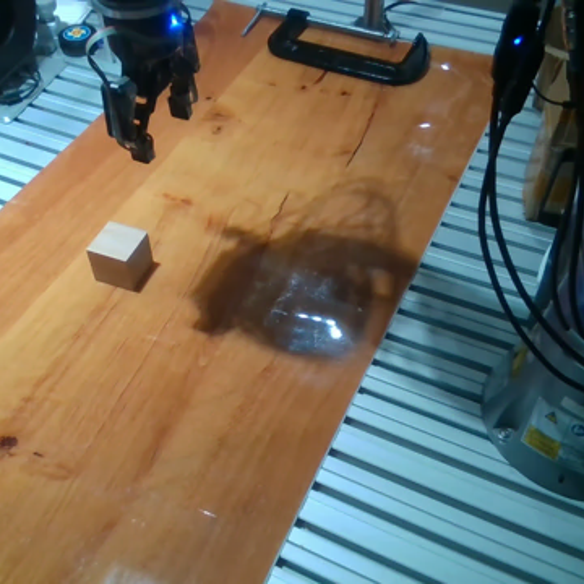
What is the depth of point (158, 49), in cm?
72.9
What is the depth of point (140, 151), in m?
0.802
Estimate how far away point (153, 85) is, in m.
0.766
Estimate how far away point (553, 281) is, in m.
0.709
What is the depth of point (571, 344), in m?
0.676
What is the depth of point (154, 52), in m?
0.731
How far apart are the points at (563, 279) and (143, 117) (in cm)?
44.7
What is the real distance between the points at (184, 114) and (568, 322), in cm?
47.7
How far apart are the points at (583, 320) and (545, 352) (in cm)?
4.8
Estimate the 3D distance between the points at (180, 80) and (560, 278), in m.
0.441
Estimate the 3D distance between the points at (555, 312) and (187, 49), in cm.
47.2
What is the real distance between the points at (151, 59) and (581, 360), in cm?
49.5
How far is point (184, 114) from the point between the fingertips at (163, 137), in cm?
4.3
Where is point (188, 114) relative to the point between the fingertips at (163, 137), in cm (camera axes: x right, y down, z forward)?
2.8, -3.0, 1.7
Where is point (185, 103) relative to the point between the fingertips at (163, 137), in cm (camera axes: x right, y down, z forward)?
2.5, -4.0, 0.7
